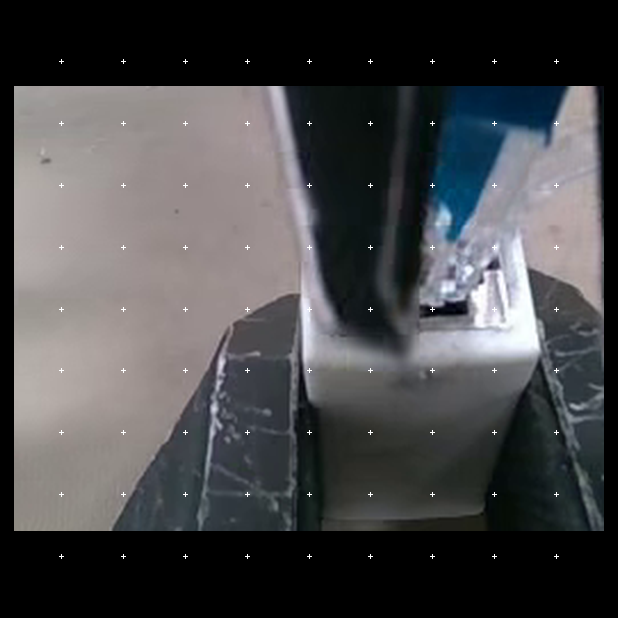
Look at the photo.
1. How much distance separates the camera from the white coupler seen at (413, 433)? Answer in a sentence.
The distance between the lens and the white coupler seen at (413, 433) is 2.9 inches.
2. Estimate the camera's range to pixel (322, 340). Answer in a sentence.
The z-distance from the camera to pixel (322, 340) is 2.7 inches.
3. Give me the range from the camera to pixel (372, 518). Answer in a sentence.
The distance between the lens and pixel (372, 518) is 3.3 inches.
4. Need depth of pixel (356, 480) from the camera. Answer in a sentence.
The distance from the camera to pixel (356, 480) is 3.2 inches.
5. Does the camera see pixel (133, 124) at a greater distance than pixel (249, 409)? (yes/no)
yes
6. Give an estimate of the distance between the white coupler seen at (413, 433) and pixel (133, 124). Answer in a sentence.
Taking depth into account, the white coupler seen at (413, 433) and pixel (133, 124) are 2.8 inches apart.
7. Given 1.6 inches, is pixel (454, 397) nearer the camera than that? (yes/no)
no
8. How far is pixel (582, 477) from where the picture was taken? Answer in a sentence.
The camera is separated from pixel (582, 477) by 2.5 inches.
